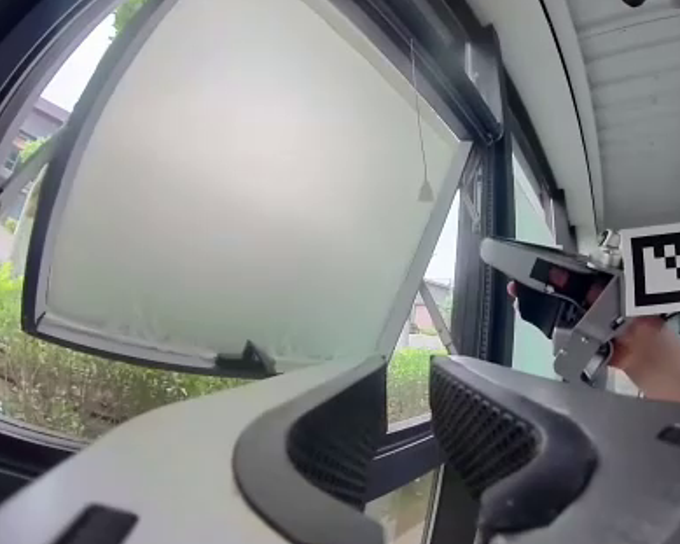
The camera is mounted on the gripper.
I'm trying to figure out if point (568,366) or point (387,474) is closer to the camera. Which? point (568,366)
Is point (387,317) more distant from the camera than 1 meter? no
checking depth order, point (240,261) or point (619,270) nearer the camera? point (619,270)
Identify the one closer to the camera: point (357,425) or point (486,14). point (357,425)
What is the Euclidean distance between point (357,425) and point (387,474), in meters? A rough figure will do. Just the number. 0.36
